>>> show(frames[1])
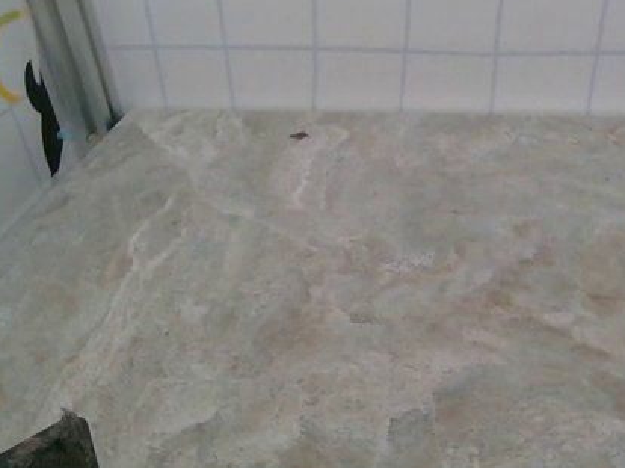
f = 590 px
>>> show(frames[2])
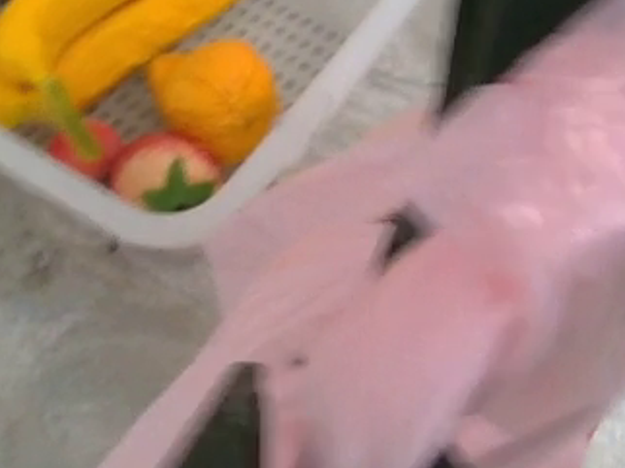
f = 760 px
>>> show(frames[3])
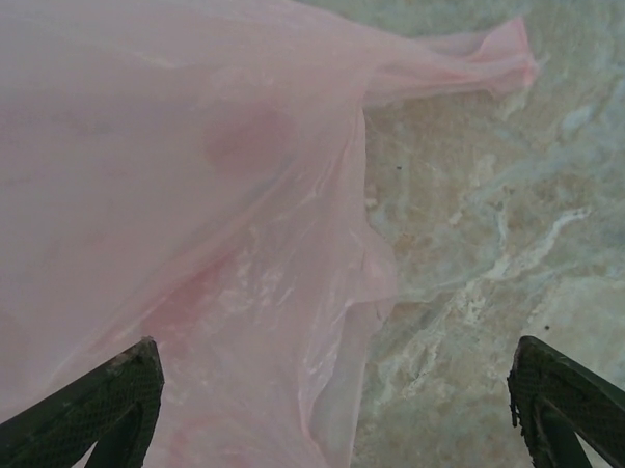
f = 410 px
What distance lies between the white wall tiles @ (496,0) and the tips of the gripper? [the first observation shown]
The straight-line distance between the gripper tips and the white wall tiles @ (496,0) is 42.2cm.

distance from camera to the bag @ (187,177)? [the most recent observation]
Seen from the camera, the bag @ (187,177) lies at a depth of 23.0cm.

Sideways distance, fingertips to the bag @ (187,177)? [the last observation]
In the left-right direction, the bag @ (187,177) is displaced from the claw by 8.3cm left.

